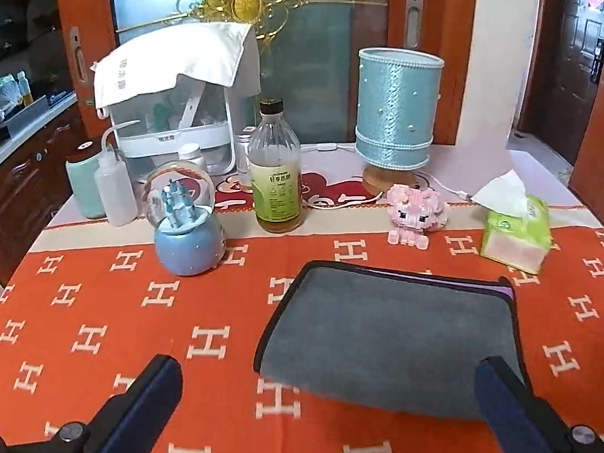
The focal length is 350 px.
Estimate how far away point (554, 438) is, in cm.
6.5
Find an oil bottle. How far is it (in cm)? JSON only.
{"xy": [276, 171], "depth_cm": 44.8}
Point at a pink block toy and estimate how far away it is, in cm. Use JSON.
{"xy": [414, 214], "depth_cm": 47.5}
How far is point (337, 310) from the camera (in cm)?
40.5
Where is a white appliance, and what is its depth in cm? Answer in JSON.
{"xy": [180, 103], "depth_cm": 55.5}
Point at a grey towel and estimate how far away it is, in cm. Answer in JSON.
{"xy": [383, 335], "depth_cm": 38.0}
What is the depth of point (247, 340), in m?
0.386
